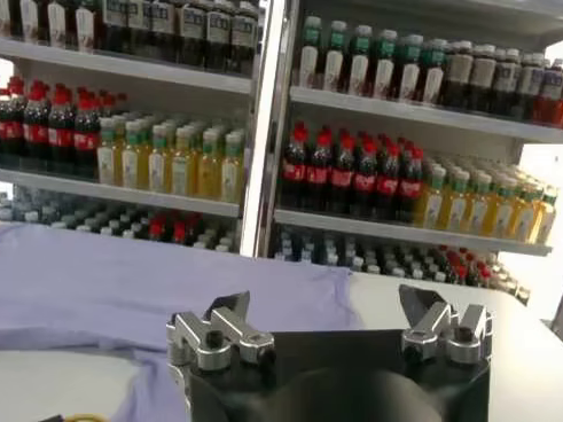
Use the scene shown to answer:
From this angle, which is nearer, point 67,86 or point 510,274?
point 510,274

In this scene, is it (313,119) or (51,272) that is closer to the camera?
(51,272)

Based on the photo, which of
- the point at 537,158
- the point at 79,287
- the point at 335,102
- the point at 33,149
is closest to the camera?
the point at 79,287

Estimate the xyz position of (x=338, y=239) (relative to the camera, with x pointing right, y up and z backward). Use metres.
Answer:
(0.209, -0.101, -1.356)

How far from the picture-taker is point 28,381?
1.115 feet

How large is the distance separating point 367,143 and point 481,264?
558mm

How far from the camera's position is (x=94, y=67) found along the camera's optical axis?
3.644 ft

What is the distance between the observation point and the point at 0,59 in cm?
137.1

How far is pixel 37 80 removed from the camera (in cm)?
133.8

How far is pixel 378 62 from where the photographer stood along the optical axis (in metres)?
1.06

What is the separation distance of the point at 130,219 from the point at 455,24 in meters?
1.30

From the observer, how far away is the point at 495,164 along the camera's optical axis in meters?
1.31

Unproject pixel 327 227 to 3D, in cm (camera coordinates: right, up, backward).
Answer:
(14.0, -5.0, -113.7)

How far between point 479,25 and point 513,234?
722 millimetres

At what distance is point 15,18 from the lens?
3.667 ft

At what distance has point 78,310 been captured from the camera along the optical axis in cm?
44.0

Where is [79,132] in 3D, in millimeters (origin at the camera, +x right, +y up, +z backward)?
(-574, 225, -1145)

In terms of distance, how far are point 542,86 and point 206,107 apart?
3.612 feet

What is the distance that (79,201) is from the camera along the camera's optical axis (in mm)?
1414

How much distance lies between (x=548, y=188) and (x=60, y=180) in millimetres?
1471

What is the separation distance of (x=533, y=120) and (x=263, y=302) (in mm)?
1046

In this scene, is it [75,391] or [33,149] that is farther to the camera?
[33,149]

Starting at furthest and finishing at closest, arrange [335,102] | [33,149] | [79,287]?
[33,149]
[335,102]
[79,287]
